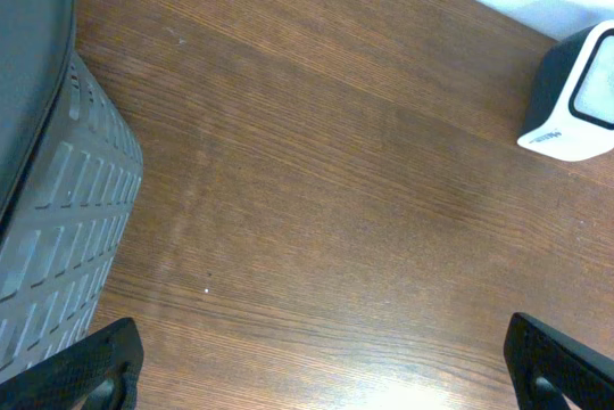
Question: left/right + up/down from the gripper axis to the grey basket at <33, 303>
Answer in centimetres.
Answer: left 13.2 centimetres, down 4.0 centimetres

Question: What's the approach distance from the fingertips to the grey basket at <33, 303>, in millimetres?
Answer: around 58 millimetres

